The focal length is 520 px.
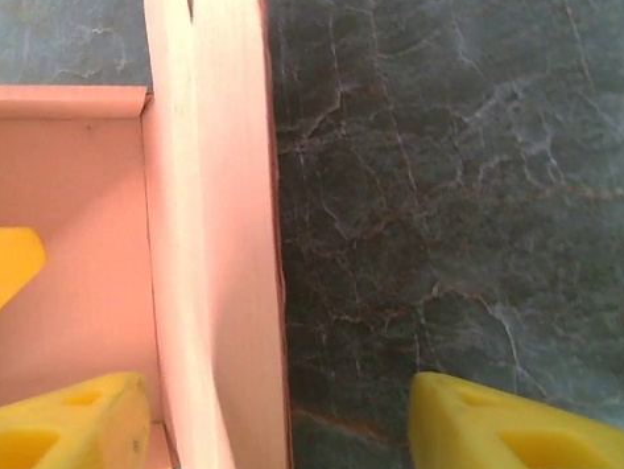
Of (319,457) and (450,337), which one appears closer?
(450,337)

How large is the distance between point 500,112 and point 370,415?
0.293 ft

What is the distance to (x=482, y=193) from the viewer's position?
0.118m

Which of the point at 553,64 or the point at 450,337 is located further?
the point at 450,337

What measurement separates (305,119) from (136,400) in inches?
3.80

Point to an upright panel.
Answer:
(219, 222)

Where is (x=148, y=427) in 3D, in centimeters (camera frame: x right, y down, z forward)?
(-3.0, 3.5, 9.5)

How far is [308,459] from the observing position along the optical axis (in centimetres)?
17.1

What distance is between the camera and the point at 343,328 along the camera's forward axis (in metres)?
0.154

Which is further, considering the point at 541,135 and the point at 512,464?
the point at 541,135

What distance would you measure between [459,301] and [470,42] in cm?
6.0

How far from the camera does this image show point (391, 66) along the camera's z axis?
131 millimetres

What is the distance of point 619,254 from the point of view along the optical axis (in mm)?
101

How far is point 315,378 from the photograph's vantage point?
164mm

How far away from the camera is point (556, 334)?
4.37 inches

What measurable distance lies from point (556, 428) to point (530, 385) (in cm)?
4.4

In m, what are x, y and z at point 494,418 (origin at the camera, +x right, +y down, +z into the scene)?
(0.025, 0.026, 0.076)

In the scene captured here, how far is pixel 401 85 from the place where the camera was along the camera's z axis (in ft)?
0.426
